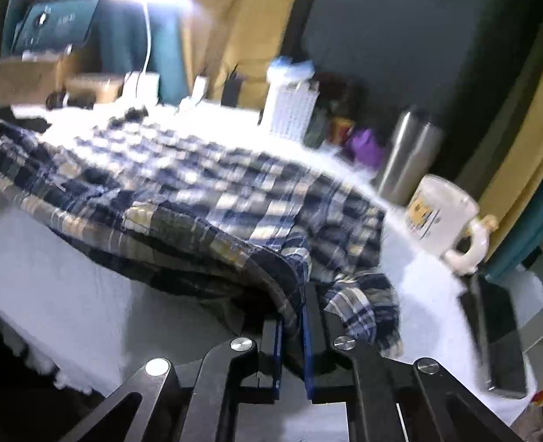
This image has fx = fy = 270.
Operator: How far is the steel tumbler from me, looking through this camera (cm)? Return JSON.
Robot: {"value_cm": 37}
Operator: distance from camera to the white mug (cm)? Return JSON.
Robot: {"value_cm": 30}
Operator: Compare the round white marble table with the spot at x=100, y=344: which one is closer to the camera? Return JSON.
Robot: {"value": null}
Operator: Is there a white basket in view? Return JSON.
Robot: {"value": true}
